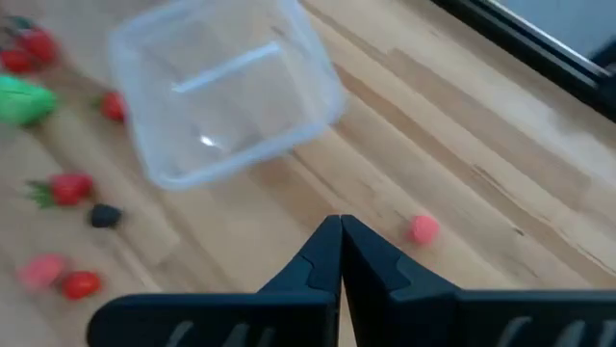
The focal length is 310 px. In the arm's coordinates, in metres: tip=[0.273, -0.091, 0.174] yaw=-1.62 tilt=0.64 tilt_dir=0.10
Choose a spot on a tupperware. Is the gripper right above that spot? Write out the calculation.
Tupperware: pixel (226, 101)
Spot straight below the gripper: (346, 249)
Error right in the image ≈ -0.121 m
Error up in the image ≈ 0.150 m
Image right, in the arm's axes = (cos(yaw), sin(yaw)) = (cos(-1.62), sin(-1.62)) = (-0.049, -0.999)
Image up, in the arm's axes = (-sin(yaw), cos(yaw)) = (0.999, -0.049)
Move = error right × image right + error up × image up = -0.121 × (-0.049, -0.999) + 0.150 × (0.999, -0.049) = (0.156, 0.114) m
Target = tip + move = (0.273, -0.091) + (0.156, 0.114) = (0.429, 0.023) m
Length of the move = √(0.156² + 0.114²) = 0.193 m
Lined up (within 0.02 m)? 0.193 ≥ 0.02, so no
